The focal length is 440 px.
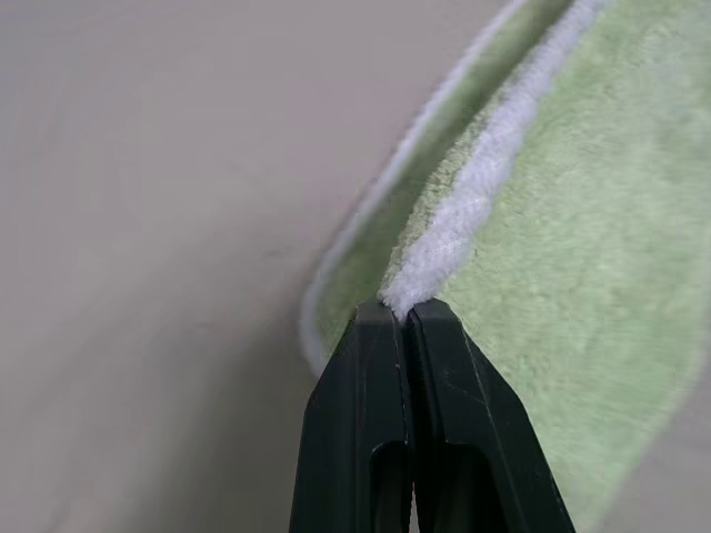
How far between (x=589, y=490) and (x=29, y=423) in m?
0.200

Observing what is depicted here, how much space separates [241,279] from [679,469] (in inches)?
6.39

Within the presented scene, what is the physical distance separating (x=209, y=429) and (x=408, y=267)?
10.7 centimetres

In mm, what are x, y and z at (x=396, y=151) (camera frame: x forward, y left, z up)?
(199, -18, 53)

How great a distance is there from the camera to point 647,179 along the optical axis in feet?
0.535

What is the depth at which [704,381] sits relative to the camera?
135 millimetres

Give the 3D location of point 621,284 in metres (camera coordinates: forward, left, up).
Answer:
(0.147, -0.090, -0.006)

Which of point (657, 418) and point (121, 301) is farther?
point (121, 301)

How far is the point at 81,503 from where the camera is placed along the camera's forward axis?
0.151 metres

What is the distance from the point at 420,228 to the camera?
0.310 feet

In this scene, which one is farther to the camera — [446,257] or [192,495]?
[192,495]

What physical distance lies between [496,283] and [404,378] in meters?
0.082

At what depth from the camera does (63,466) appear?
0.520 feet

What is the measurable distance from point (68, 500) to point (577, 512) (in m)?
0.168

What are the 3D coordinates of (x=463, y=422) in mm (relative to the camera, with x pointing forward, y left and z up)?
(61, -15, -22)

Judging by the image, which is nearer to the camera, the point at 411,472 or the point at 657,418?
the point at 411,472

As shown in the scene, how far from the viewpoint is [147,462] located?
154 millimetres

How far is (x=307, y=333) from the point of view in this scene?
0.166m

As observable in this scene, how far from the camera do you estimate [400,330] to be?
0.260 ft

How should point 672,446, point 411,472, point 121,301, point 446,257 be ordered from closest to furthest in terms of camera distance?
point 411,472, point 446,257, point 672,446, point 121,301

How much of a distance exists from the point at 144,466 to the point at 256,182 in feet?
0.415

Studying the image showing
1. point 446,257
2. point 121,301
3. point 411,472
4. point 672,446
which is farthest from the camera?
point 121,301

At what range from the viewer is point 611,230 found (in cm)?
15.5
